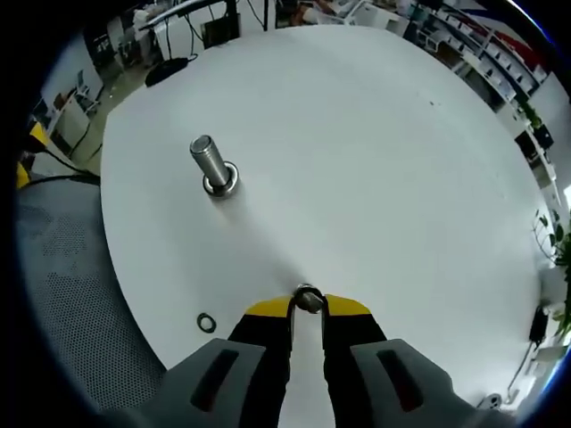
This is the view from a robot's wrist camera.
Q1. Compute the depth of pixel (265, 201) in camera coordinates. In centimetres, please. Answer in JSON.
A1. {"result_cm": 17.6}

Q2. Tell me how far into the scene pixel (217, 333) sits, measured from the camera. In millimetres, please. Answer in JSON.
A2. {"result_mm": 132}

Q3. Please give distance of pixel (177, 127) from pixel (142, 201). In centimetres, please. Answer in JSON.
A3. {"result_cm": 11.6}

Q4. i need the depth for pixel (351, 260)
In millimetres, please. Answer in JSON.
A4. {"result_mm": 163}

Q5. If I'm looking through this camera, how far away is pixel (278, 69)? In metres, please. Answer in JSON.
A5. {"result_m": 0.260}

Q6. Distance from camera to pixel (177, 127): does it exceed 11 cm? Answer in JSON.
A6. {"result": true}

